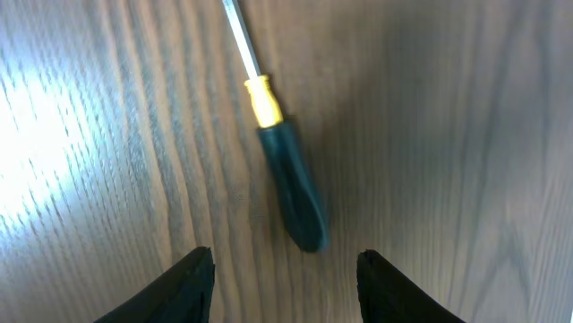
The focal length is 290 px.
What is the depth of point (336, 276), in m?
0.198
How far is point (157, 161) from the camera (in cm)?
14.6
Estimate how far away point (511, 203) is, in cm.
23.4
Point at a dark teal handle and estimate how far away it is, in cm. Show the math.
Position in the image: (305, 220)
Opposite edges: (278, 192), (312, 183)
Size in the image = √((312 - 278)² + (192 - 183)²) = 35 px
True size ≈ 2.1 cm
Distance = focal length × true size / size in the image = 290 × 2.1 / 35 = 17.4 cm
